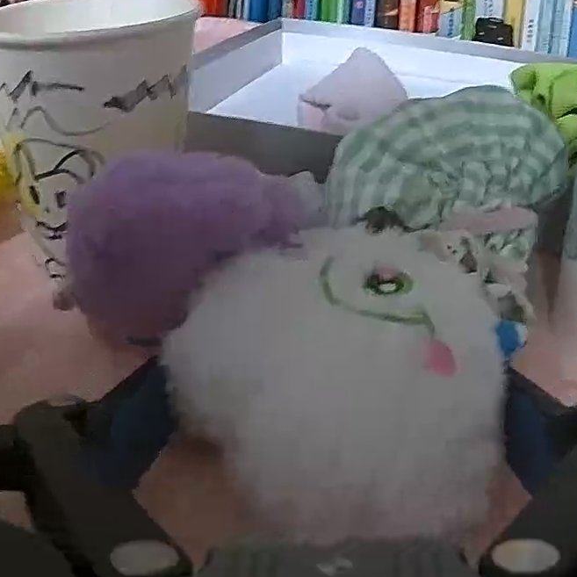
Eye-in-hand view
Query: Can you see the purple plush? (Y/N)
Result: Y
Query: What depth does the camera see the white fluffy toy at (345, 356) at? A rough figure will do. (Use NOT_FOUND if it's out of view.)
Result: About 5 inches
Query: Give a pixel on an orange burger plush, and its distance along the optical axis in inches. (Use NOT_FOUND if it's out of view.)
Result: NOT_FOUND
